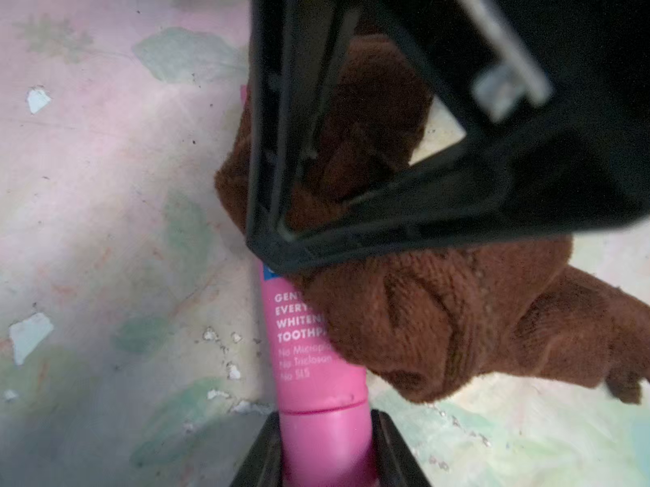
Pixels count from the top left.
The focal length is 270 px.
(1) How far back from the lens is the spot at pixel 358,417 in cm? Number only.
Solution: 7.7
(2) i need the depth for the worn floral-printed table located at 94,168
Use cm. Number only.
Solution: 11.4
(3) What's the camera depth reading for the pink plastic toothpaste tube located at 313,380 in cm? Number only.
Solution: 7.7
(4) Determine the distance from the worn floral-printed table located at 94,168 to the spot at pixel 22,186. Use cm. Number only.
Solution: 2.6
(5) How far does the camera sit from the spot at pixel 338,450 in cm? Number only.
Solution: 7.3
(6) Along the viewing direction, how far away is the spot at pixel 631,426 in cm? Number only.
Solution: 10.3
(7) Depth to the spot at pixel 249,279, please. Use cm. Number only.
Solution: 10.6
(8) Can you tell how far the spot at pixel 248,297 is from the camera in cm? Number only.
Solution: 10.4
